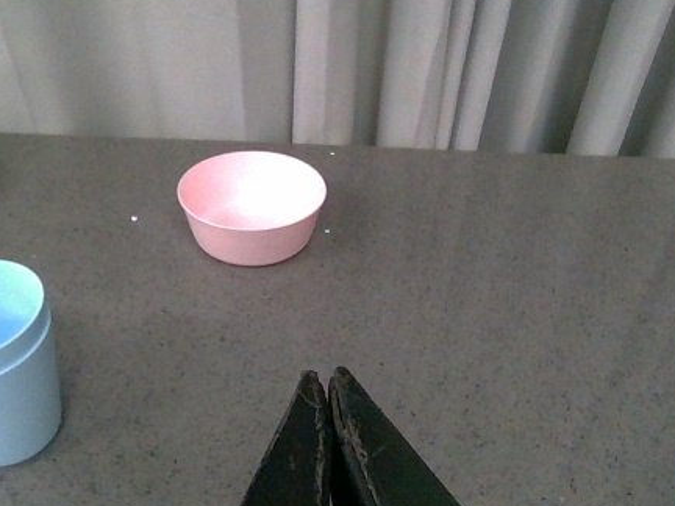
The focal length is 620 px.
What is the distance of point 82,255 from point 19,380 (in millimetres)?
209

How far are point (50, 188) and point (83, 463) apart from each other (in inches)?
12.74

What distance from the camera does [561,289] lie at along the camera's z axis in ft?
1.641

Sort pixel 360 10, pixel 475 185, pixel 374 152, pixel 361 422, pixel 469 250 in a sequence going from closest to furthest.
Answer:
pixel 361 422 → pixel 469 250 → pixel 360 10 → pixel 475 185 → pixel 374 152

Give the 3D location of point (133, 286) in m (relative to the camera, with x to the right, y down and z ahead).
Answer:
(-0.156, 0.026, 0.465)

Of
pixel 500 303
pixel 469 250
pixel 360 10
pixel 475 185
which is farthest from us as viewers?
pixel 475 185

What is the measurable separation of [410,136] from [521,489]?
0.399m

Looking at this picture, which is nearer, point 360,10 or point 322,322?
point 322,322

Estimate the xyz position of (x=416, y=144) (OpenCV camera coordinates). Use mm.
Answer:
(82, -115, 669)

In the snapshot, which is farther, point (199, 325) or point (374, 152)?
point (374, 152)

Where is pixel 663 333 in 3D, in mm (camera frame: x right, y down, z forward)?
(232, 57, 468)

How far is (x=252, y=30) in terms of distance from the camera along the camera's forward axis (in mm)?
592

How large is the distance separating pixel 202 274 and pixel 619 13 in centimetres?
46.1

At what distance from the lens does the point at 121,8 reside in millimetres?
589

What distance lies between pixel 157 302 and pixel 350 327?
14.4cm

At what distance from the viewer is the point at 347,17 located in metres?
0.584

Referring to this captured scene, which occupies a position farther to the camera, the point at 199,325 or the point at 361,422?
the point at 199,325

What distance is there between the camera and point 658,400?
415 mm

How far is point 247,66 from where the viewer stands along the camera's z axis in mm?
614

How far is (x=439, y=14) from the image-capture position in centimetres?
56.4

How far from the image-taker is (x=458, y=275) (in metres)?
0.505

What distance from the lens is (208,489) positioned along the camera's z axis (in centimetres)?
33.4

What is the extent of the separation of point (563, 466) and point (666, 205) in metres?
0.350
